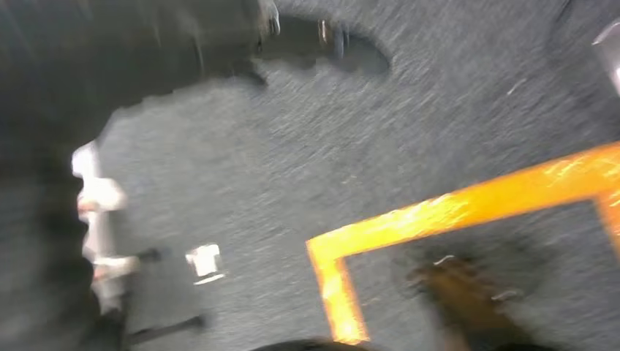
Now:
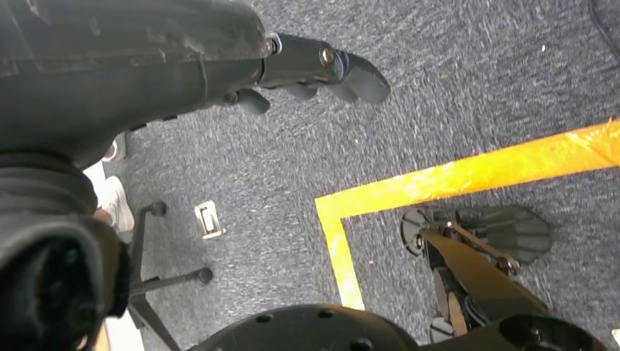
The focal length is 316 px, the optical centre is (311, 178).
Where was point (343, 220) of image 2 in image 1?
[336, 261]
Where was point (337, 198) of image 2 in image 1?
[329, 238]
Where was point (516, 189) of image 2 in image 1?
[499, 224]
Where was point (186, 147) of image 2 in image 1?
[179, 192]
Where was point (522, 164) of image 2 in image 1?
[503, 199]
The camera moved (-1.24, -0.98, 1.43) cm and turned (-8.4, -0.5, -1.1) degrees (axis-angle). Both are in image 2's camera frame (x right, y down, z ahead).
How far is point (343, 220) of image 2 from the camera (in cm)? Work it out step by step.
Same point in image 1: (336, 261)
Lens distortion: small
Without the rotation = (336, 261) rotated by (8.4, 0.5, 1.1) degrees = (337, 213)
Disparity in y = 213 - 220 = -7 px, too small to triangulate
Depth ~ 59.9 cm
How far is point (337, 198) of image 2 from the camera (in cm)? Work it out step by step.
Same point in image 1: (329, 238)
Lens distortion: small
Without the rotation = (329, 238) rotated by (8.4, 0.5, 1.1) degrees = (331, 191)
Disparity in y = 191 - 198 = -7 px, too small to triangulate
Depth ~ 59.6 cm
